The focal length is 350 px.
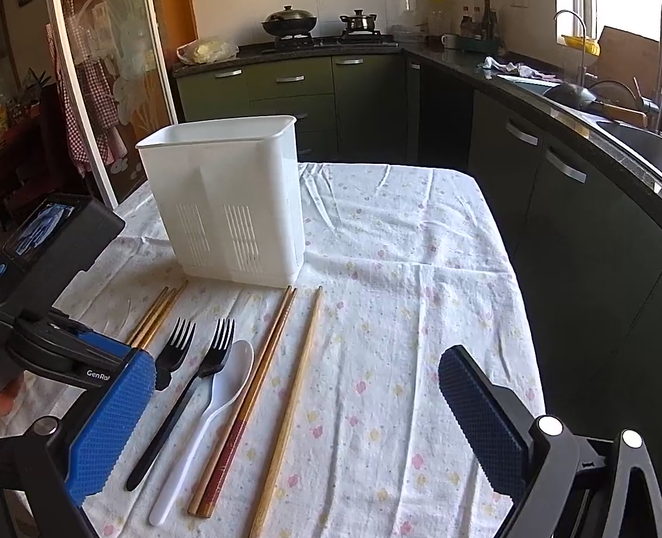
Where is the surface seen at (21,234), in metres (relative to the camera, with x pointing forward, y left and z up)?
(0.154, 0.191, 0.020)

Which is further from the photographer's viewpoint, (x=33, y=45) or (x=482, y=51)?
(x=33, y=45)

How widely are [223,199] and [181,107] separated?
6.203 feet

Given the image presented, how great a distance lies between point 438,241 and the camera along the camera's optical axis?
391 mm

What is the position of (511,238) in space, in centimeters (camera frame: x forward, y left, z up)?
(83.8, -48.1, 7.5)

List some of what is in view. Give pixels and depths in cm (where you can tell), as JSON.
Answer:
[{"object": "stove", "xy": [325, 41], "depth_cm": 173.7}, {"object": "glass door", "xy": [97, 53]}]

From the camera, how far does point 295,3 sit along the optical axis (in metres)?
1.788

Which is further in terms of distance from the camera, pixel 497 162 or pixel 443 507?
pixel 497 162

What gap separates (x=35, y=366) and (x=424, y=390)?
259 millimetres

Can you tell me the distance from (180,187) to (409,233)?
0.261 meters

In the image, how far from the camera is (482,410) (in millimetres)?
84

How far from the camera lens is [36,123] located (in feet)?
4.732

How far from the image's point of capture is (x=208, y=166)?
10.35 inches

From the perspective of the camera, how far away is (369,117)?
183.0 cm

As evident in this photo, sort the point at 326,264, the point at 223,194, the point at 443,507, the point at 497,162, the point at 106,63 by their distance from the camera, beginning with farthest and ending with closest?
the point at 106,63, the point at 497,162, the point at 326,264, the point at 223,194, the point at 443,507

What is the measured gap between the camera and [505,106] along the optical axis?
74.7cm

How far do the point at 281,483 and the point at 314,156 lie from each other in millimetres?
1959

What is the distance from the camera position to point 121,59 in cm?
110.7
